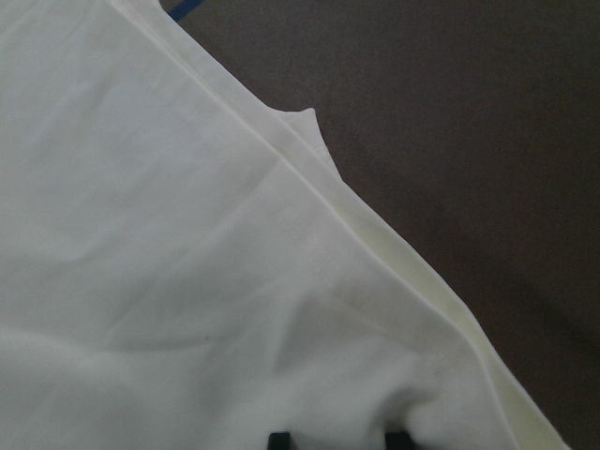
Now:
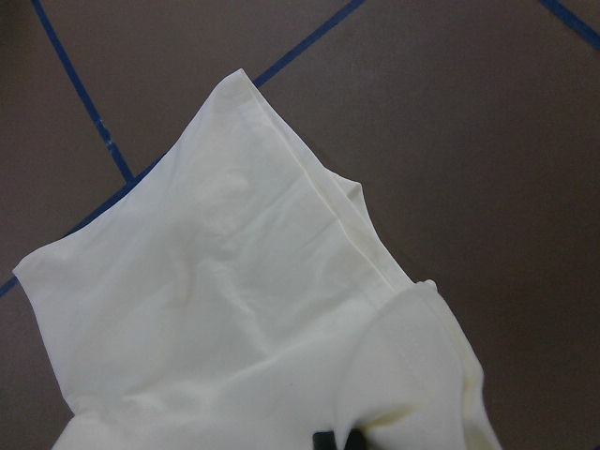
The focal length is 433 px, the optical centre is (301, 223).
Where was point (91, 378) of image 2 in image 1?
out of view
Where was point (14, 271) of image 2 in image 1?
out of view
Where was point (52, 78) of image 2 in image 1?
out of view
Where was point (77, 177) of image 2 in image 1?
out of view
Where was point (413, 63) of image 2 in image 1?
out of view
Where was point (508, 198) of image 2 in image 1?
out of view
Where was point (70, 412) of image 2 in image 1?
out of view
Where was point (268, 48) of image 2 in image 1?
out of view
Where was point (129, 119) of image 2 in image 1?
out of view
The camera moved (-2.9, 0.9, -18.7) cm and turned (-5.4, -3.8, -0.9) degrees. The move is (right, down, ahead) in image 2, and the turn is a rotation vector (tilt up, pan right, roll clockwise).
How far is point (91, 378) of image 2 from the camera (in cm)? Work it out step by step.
In image 1: out of view, so can't triangulate
Depth ≈ 39.6 cm
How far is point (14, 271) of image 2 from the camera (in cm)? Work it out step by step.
In image 1: out of view, so can't triangulate
Depth ≈ 45.1 cm
